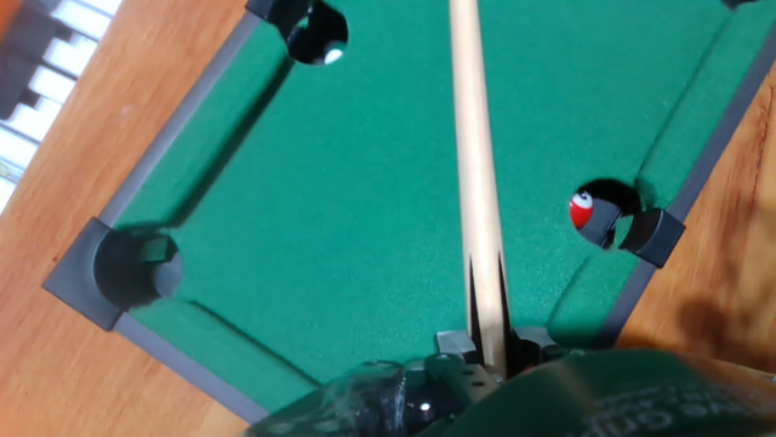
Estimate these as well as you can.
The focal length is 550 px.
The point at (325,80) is 2.2 inches above the table.
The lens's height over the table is 12.7 inches.
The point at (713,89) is 2.7 inches above the table.
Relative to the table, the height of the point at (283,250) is 2.1 inches.
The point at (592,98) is 2.1 inches above the table.
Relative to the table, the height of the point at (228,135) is 2.7 inches.
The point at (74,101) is 0.0 inches above the table.
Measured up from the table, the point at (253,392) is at 2.8 inches.
